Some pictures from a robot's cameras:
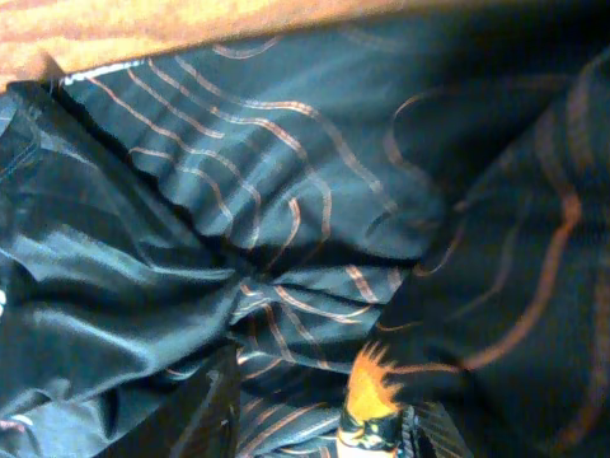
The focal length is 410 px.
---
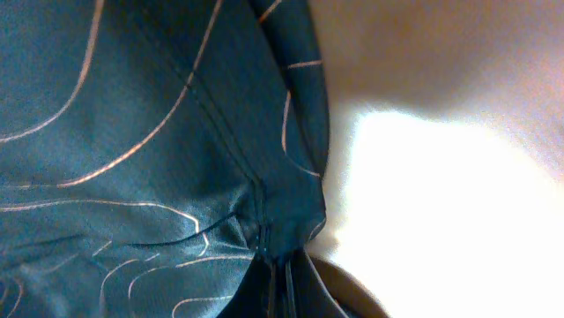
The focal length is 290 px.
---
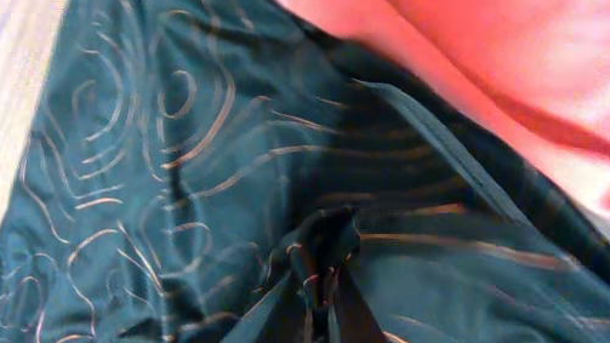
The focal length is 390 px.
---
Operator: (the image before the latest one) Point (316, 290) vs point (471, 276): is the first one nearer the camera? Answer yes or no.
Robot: Yes.
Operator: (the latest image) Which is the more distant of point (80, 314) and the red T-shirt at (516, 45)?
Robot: Point (80, 314).
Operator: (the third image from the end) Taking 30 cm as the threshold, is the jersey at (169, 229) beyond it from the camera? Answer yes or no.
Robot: No.
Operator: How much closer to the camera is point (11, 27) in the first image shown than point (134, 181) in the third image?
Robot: 4.2 cm.
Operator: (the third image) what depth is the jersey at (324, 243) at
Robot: Around 17.6 cm.
